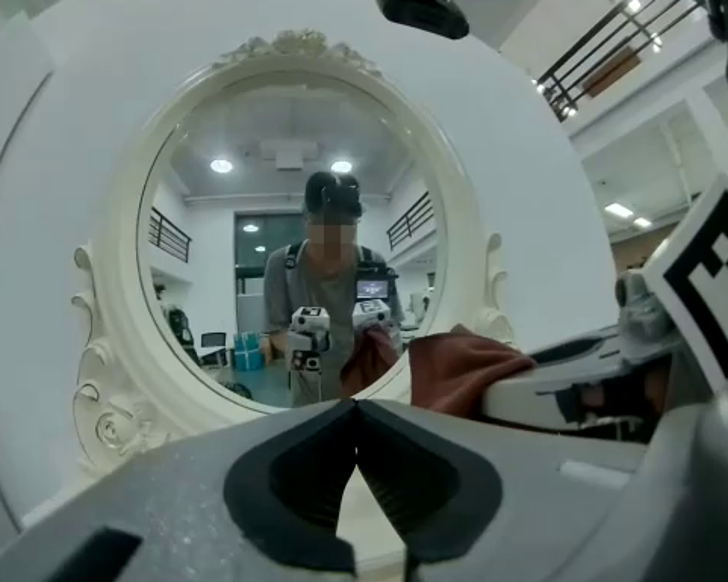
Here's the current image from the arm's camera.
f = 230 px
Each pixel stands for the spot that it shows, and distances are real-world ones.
[INFO] line length point column 504, row 106 to point column 569, row 256: 18.3 inches
[INFO] distance from camera to point column 385, row 421: 3.4 inches
[INFO] depth at point column 504, row 106: 19.7 inches
[INFO] closer to viewer point column 438, row 295 vs point column 525, row 127: Point column 438, row 295
